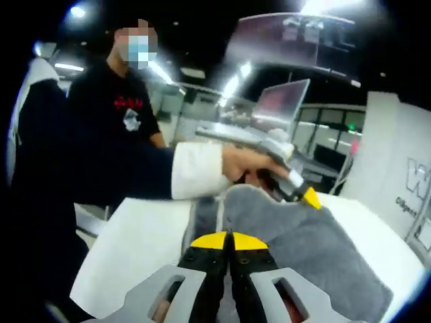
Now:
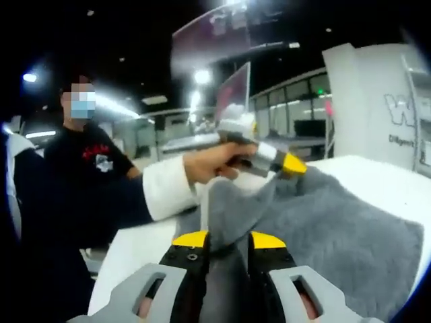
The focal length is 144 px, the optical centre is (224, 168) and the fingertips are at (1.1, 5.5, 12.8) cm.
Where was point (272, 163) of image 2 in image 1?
[295, 191]
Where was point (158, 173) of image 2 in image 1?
[192, 154]
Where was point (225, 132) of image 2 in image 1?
[268, 150]
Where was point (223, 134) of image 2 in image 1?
[265, 149]
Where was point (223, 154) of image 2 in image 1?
[258, 163]
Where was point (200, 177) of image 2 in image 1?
[231, 172]
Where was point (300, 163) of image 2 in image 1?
[317, 199]
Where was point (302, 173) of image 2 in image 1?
[316, 209]
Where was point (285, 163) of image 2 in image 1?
[306, 195]
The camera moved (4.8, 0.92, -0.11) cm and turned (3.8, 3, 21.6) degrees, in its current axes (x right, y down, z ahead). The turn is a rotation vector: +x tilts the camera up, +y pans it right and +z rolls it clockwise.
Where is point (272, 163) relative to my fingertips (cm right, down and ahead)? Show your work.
In image 1: (295, 191)
Lens distortion: too large to triangulate
Depth: about 22.1 cm
Right of the camera: about 7.7 cm
Down from the camera: about -0.7 cm
Offset = (right, down, depth) - fingertips = (7.7, -0.7, 22.1) - (1.1, 5.5, 12.8) = (6.6, -6.2, 9.3) cm
Would the fingertips close on that exact spot? no
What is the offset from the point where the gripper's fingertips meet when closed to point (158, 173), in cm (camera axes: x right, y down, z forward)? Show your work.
In image 1: (192, 154)
Lens distortion: too large to triangulate
Depth: about 23.1 cm
Right of the camera: about -11.4 cm
Down from the camera: about 1.0 cm
Offset = (right, down, depth) - fingertips = (-11.4, 1.0, 23.1) - (1.1, 5.5, 12.8) = (-12.5, -4.5, 10.3) cm
Would the fingertips close on that exact spot? no
